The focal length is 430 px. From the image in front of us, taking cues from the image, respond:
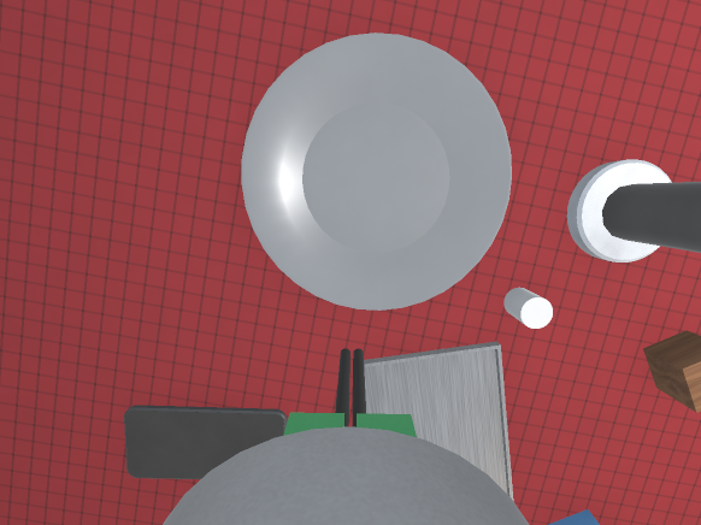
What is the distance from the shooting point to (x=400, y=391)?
1.355ft

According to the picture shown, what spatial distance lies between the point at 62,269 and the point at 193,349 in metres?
0.136

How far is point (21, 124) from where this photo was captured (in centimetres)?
37.7

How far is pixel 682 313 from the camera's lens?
1.332 feet

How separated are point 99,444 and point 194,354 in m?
0.134

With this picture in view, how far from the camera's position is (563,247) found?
15.58 inches

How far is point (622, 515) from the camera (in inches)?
17.28

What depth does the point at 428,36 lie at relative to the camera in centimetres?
36.8

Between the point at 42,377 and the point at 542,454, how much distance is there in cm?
49.2

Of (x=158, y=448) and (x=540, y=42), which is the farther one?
(x=158, y=448)

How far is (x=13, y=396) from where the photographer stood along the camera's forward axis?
0.415m

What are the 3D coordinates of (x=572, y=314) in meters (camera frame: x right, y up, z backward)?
(0.212, -0.050, -0.406)

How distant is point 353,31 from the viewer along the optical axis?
36.7 centimetres

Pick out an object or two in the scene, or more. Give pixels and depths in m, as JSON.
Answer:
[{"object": "phone", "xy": [193, 437], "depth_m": 0.413}, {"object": "block", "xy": [694, 370], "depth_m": 0.362}, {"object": "tray", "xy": [448, 401], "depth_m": 0.415}, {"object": "cylinder", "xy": [528, 307], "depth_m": 0.363}, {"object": "plate", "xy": [376, 171], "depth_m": 0.381}]

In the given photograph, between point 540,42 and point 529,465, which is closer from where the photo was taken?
point 540,42

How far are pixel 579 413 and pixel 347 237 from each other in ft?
0.952

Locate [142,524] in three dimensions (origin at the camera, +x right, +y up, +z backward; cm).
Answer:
(-21.0, -26.5, -43.6)
